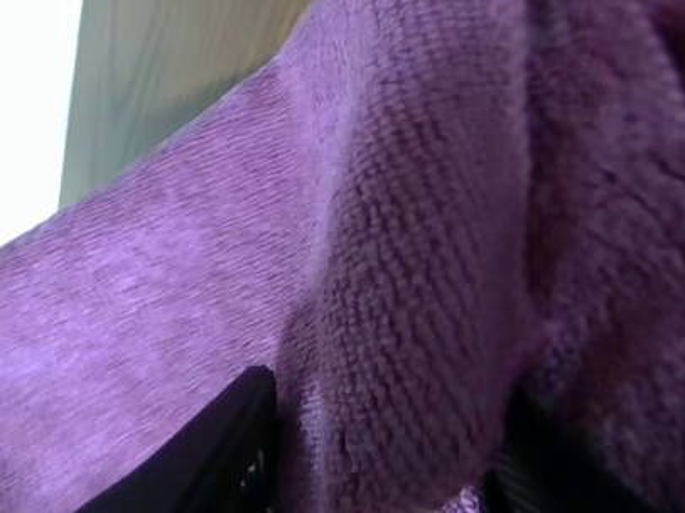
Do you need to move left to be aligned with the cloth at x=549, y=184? no
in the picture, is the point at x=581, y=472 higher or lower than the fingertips lower
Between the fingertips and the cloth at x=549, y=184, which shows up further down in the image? the fingertips
